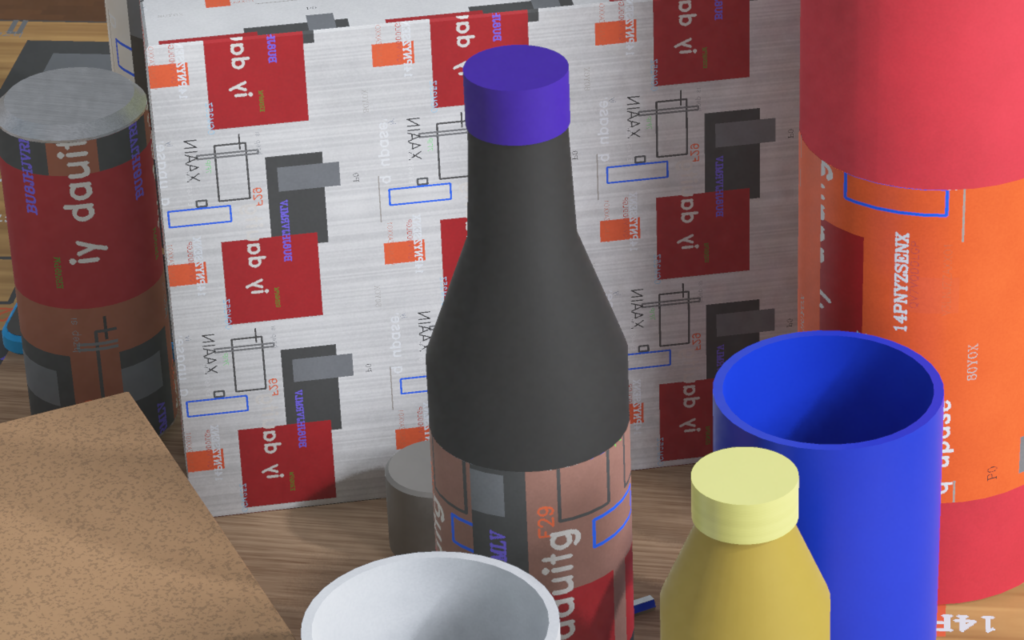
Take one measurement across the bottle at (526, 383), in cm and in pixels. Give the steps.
Actual size ≈ 15.9 cm
Opposite edges: (518, 44), (532, 575)
Size in pixels = √((532 - 518)² + (575 - 44)²) = 531 px
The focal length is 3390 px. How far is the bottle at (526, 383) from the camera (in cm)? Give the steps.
Depth = focal length · actual size / size in pixels = 3390 · 15.9 / 531 = 101.5 cm
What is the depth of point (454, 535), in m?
1.012
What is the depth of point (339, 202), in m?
1.129
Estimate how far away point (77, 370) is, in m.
1.197
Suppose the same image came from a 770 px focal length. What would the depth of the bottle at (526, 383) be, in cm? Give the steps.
Depth = focal length · actual size / size in pixels = 770 · 15.9 / 531 = 23.1 cm
